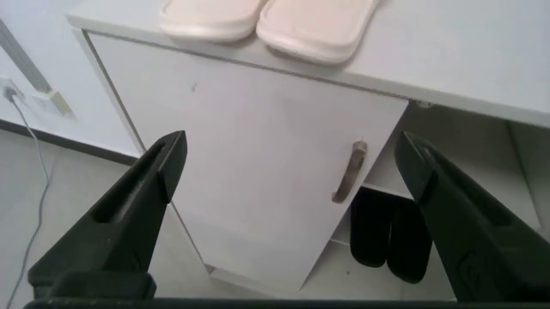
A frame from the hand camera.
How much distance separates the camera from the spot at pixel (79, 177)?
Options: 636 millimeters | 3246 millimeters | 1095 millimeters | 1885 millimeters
1095 millimeters
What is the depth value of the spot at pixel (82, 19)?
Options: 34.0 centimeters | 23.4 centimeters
23.4 centimeters
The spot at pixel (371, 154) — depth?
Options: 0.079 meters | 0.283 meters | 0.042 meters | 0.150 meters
0.283 meters
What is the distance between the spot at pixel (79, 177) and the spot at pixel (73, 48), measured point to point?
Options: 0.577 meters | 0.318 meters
0.577 meters
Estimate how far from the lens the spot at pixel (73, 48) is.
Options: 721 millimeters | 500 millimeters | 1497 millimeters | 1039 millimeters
721 millimeters
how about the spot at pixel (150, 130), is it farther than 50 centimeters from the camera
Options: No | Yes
No
